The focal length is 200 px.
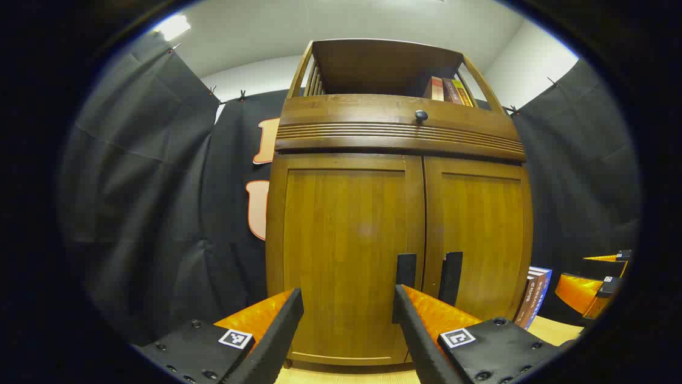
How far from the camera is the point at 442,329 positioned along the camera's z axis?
0.067 m

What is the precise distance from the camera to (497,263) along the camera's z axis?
28.9 cm

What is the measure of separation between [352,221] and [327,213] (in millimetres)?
48

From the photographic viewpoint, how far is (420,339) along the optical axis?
0.064m

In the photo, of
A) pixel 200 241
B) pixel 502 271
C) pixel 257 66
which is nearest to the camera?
pixel 502 271

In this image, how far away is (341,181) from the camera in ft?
1.158

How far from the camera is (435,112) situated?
36.9cm

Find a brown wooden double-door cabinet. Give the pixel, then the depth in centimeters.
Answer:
(396, 223), 33.3 centimeters

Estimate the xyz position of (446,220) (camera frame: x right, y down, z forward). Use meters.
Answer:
(0.201, 0.060, 0.328)

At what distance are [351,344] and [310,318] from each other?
0.114 metres

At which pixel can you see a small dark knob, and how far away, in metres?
[421,115], 0.347 metres

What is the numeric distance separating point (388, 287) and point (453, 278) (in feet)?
0.402

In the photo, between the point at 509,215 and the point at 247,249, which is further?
the point at 247,249

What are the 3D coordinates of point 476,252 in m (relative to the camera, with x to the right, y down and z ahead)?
(0.285, 0.139, 0.317)

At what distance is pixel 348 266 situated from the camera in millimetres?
322

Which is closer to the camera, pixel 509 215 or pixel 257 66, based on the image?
pixel 509 215

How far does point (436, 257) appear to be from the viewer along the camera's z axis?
314 mm

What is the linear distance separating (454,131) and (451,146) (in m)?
0.050

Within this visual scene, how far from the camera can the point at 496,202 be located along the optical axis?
1.056 feet
